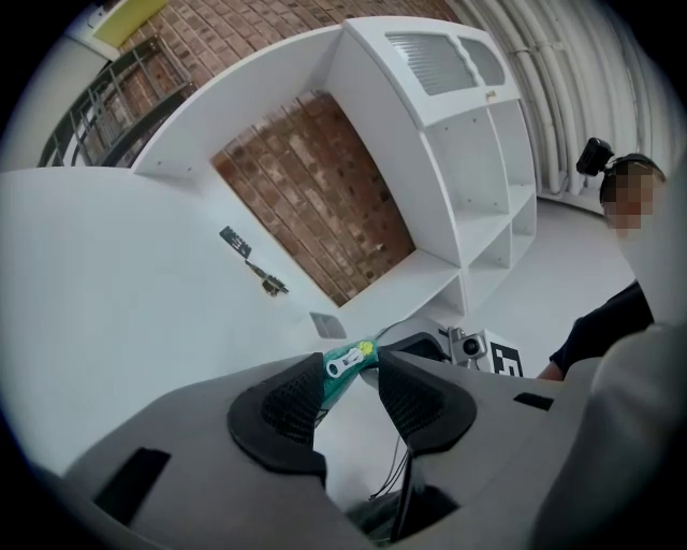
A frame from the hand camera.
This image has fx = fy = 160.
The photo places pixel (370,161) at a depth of 54.1 centimetres.
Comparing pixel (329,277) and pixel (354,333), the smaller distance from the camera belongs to pixel (354,333).
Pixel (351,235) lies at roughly 64.6 centimetres from the camera.
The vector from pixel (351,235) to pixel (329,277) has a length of 20.3 centimetres.
